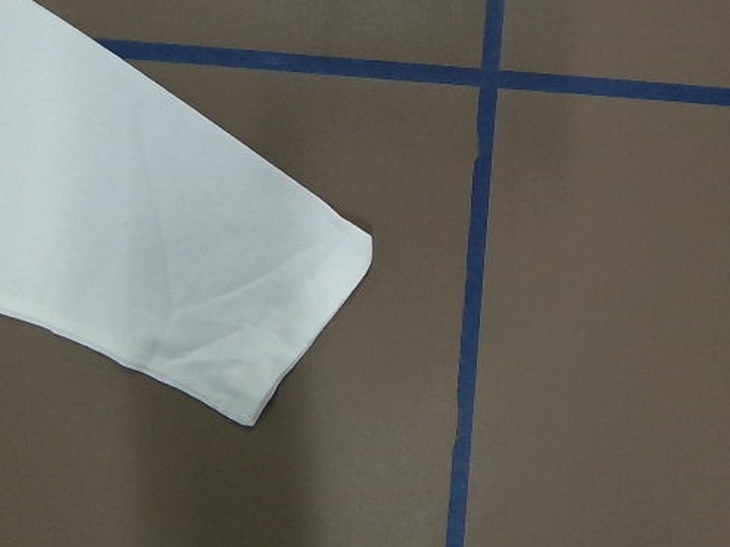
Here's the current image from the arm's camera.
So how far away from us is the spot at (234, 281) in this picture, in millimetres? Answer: 373 millimetres
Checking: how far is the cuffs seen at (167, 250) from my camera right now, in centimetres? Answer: 37.4 centimetres
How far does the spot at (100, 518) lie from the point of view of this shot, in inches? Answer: 15.0 inches
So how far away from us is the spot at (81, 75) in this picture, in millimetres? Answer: 372 millimetres
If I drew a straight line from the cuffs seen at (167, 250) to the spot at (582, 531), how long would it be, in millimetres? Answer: 275 millimetres
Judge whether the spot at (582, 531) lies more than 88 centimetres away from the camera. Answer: nope
